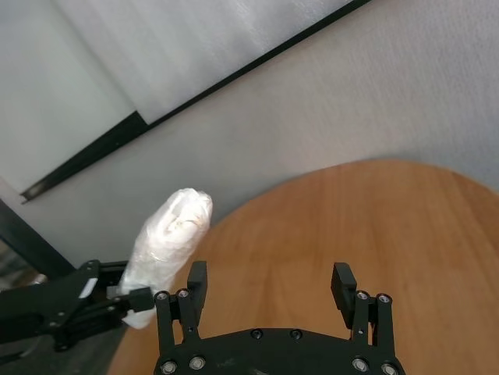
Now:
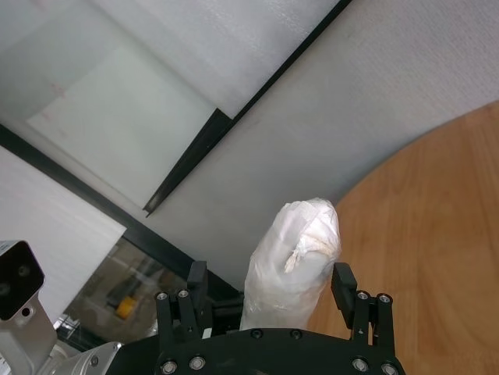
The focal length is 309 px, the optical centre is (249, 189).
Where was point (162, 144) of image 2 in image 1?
[67, 130]
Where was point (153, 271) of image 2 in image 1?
[10, 271]
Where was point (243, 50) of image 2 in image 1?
[173, 69]
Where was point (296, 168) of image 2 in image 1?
[196, 183]
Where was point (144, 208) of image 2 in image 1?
[22, 194]
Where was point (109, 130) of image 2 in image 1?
[5, 98]
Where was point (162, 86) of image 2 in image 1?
[85, 74]
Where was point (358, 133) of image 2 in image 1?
[252, 164]
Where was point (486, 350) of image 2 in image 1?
[292, 321]
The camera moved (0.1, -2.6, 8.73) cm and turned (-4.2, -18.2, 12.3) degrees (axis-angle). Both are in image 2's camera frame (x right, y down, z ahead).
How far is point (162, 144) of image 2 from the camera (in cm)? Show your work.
In image 1: (67, 130)
Lens distortion: small
With the camera's turn undone = (67, 130) rotated by (4.2, 18.2, -12.3) degrees = (170, 141)
Disparity in x = 170 - 162 = 8 px, too small to triangulate
Depth ~ 106.0 cm
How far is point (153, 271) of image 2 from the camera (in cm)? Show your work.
In image 1: (10, 271)
Lens distortion: small
With the camera's turn undone = (10, 271) rotated by (4.2, 18.2, -12.3) degrees = (157, 268)
Disparity in x = 157 - 153 = 4 px, too small to triangulate
Depth ~ 393.7 cm
